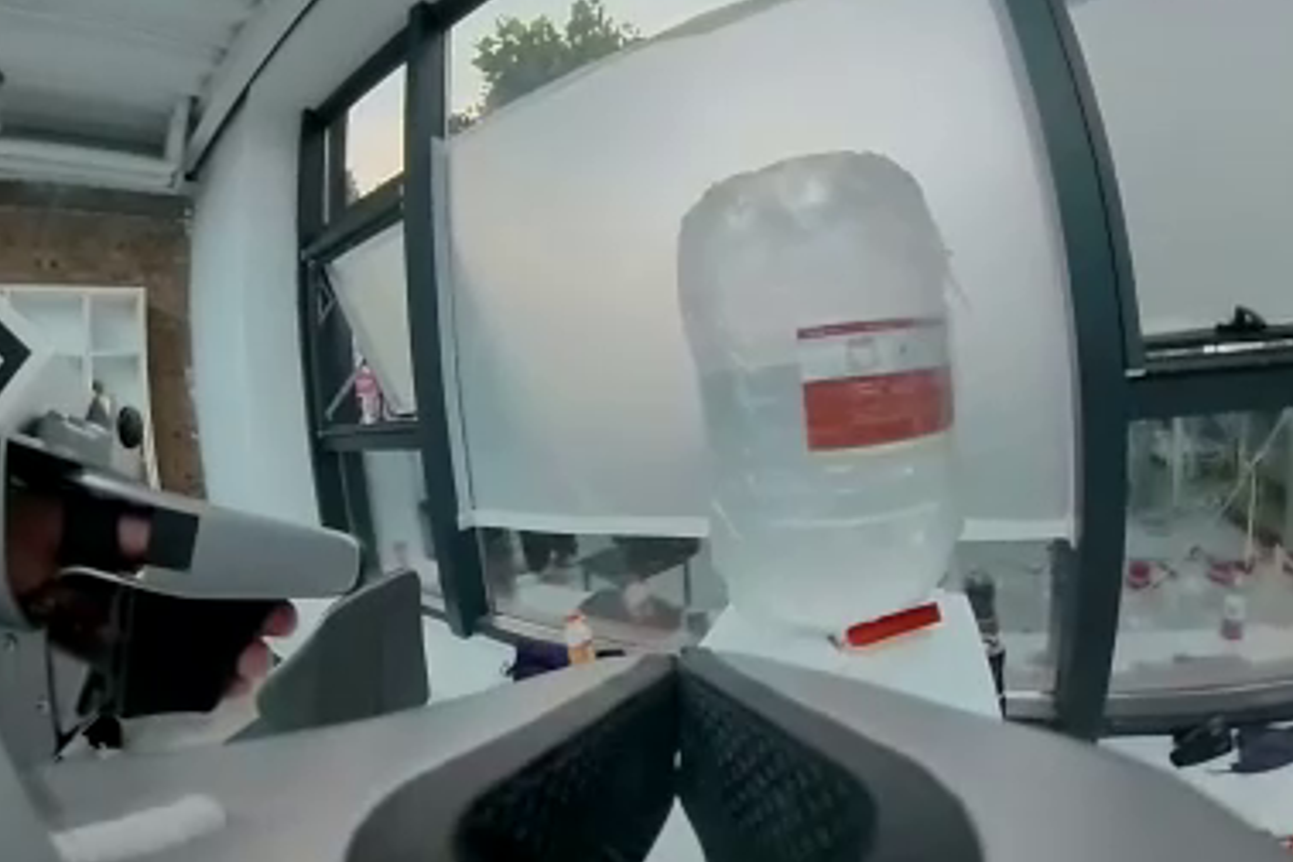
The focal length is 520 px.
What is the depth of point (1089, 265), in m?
0.690
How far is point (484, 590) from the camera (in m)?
1.578
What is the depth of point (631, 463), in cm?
126.0
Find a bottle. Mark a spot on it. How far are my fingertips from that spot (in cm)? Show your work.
Where the fingertips would meet: pixel (640, 643), depth ≈ 10.7 cm
Bottle: pixel (808, 265), depth ≈ 39.2 cm
Forward = object depth - fingertip depth = 39.2 - 10.7 = 28.5 cm
Right of the fingertips ≈ 11.4 cm
Down from the fingertips ≈ -15.9 cm
Straight-line distance = √(forward² + right² + down²) = √(28.5² + 11.4² + (-15.9)²) = 34.6 cm
